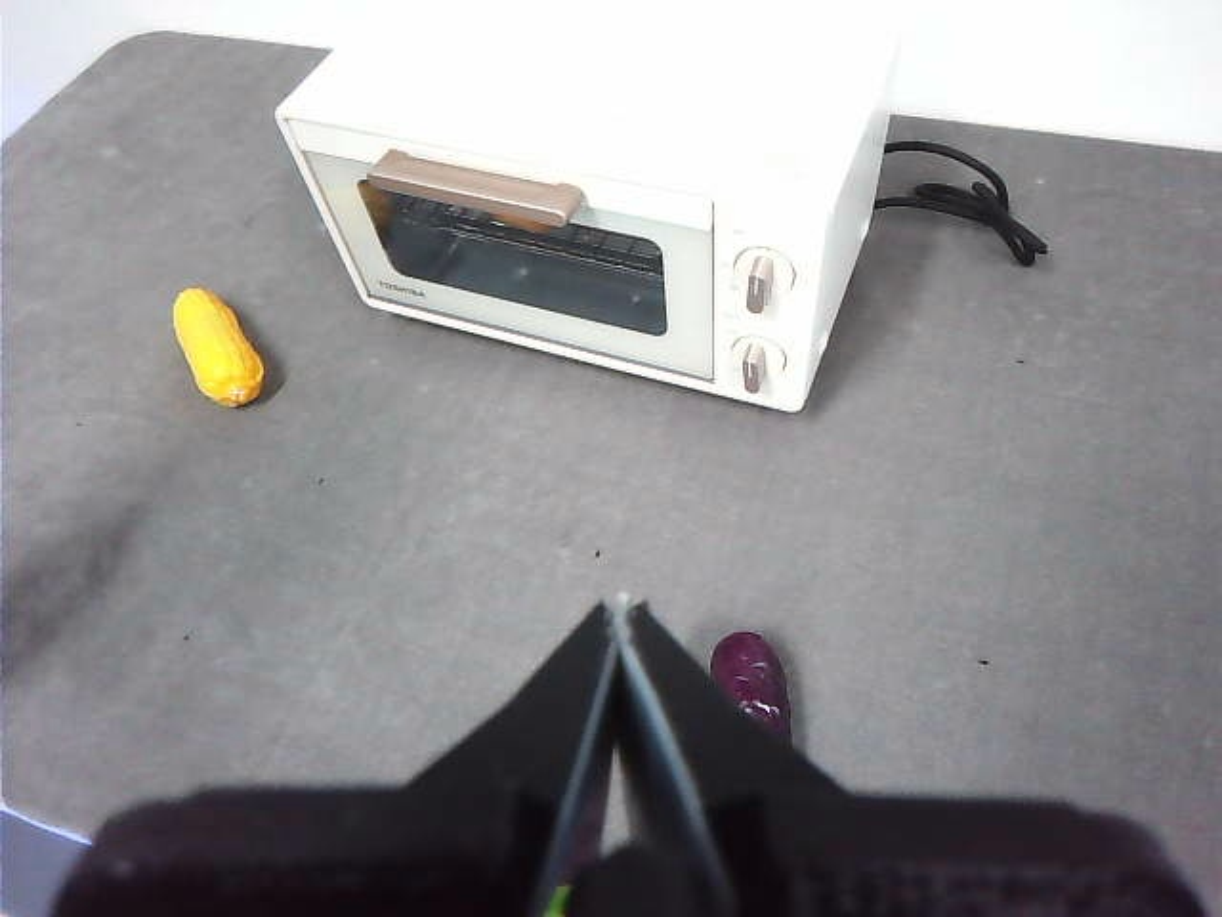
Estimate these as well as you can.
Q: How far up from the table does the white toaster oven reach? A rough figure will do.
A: It's 20 centimetres tall.
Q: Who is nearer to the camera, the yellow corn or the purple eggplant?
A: The purple eggplant sits closer.
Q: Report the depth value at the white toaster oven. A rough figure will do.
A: The depth is 51 centimetres.
